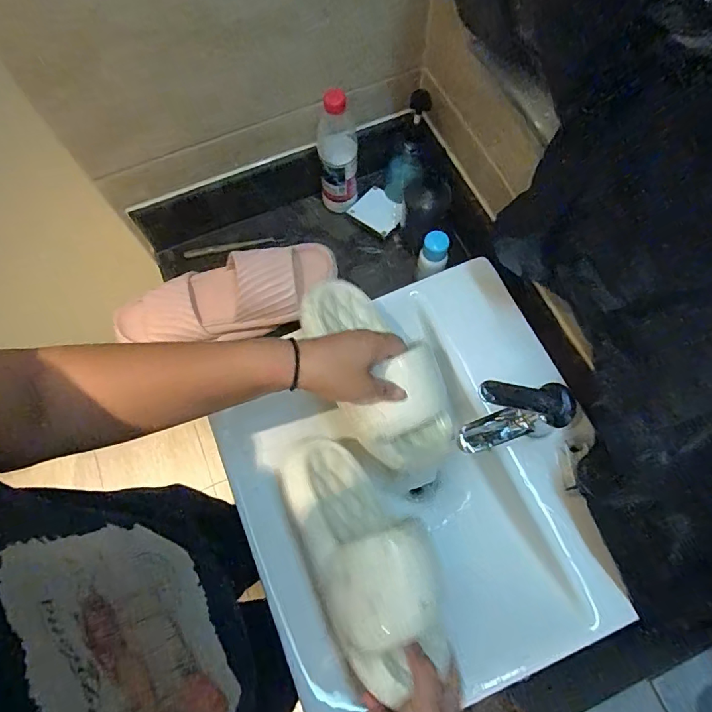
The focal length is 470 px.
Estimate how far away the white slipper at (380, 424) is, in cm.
52.5
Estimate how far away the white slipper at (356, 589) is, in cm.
46.4
